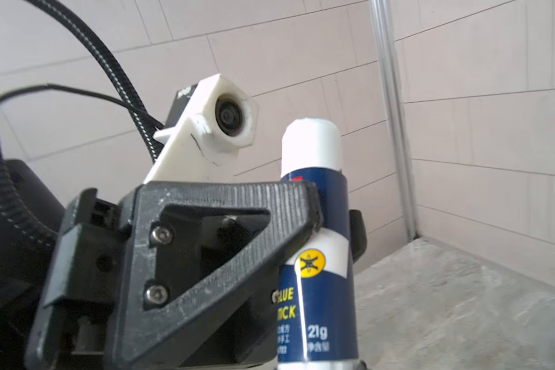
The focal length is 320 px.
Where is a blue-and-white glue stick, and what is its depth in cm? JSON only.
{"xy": [317, 322], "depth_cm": 9.2}
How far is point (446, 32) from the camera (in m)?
0.620
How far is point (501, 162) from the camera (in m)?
0.611
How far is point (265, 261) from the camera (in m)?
0.099
